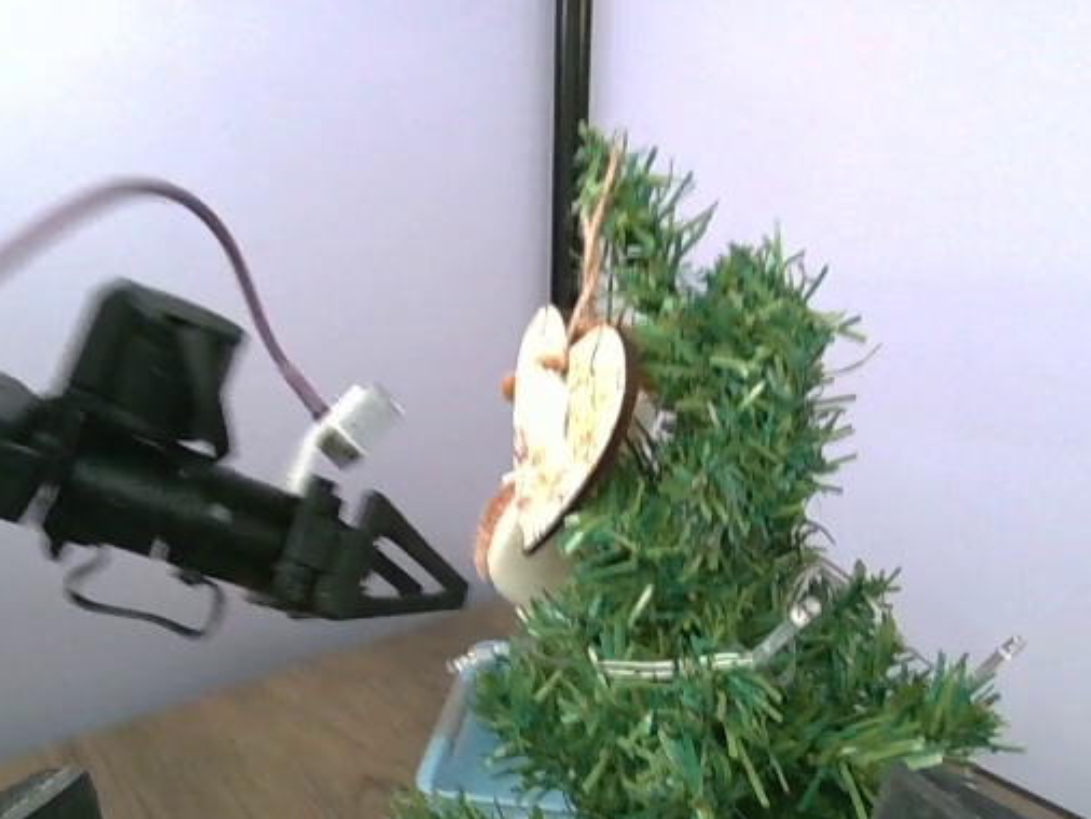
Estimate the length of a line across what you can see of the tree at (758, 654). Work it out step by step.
Real size ≈ 12.9 cm
Opposite edges: (557, 590), (999, 731)
Size in pixels = √((999 - 557)² + (731 - 590)²) = 464 px
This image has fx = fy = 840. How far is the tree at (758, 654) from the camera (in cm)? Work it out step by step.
Distance from the camera = focal length × real size / size in pixels = 840 × 12.9 / 464 = 23.4 cm
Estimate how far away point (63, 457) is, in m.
0.387
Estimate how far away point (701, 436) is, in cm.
24.1
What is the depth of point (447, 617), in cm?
98.1
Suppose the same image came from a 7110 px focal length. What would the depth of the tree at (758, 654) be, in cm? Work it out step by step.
Distance from the camera = focal length × real size / size in pixels = 7110 × 12.9 / 464 = 197.7 cm
